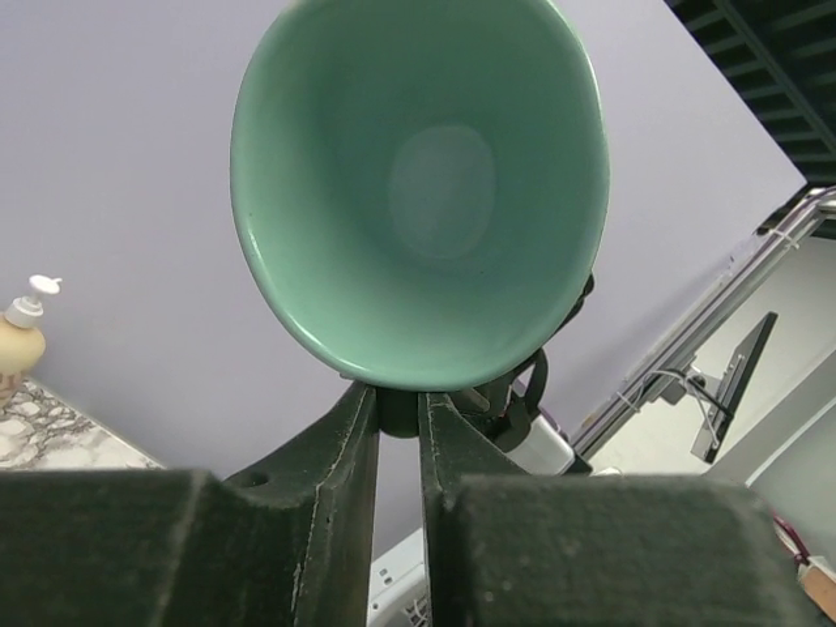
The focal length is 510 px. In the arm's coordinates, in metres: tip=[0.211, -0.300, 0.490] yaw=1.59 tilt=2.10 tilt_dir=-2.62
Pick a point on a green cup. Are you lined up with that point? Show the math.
Green cup: at (419, 175)
Where the gripper would land if it went straight down: (399, 384)
Error right in the image ≈ -0.033 m (measured parallel to the ground, though from here the point appears right of the landing spot)
Error up in the image ≈ 0.013 m
Image right, in the arm's axes = (cos(yaw), sin(yaw)) = (cos(1.59), sin(1.59)) = (-0.019, 1.000)
Image up, in the arm's axes = (-sin(yaw), cos(yaw)) = (-1.000, -0.019)
Move = error right · image right + error up · image up = -0.033 · (-0.019, 1.000) + 0.013 · (-1.000, -0.019) = (-0.012, -0.033) m
Goal = tip + move = (0.211, -0.300) + (-0.012, -0.033) = (0.199, -0.333) m
Length of the move = √((-0.012)² + (-0.033)²) = 0.035 m
Lined up (within 0.02 m)? 0.035 ≥ 0.02, so no
